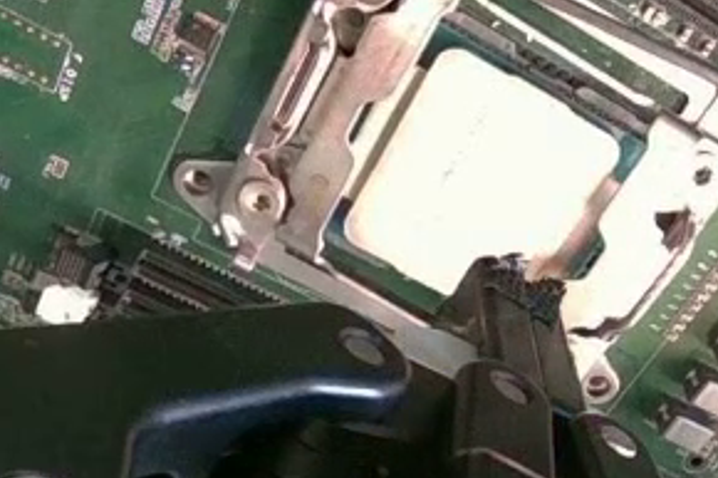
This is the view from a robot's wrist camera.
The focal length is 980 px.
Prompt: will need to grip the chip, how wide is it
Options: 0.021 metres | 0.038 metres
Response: 0.038 metres

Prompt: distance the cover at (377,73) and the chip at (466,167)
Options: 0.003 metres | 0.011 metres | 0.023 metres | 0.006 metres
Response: 0.023 metres

